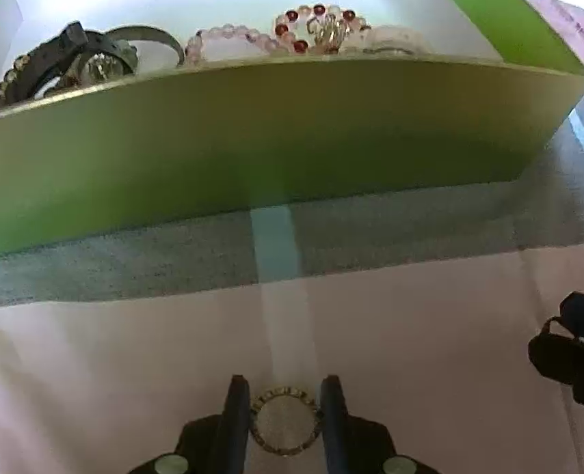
What's the camera depth reading for the green box at x=215, y=169, in centimeters? Number only. Not visible? Then just say 'NOT_FOUND'. 13.9
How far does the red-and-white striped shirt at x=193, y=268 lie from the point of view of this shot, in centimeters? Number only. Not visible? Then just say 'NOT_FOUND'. NOT_FOUND
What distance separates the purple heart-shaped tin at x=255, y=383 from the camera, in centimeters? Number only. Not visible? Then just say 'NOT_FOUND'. NOT_FOUND
What depth does the camera see pixel x=122, y=459 at, in centimeters? Number only. 11.5
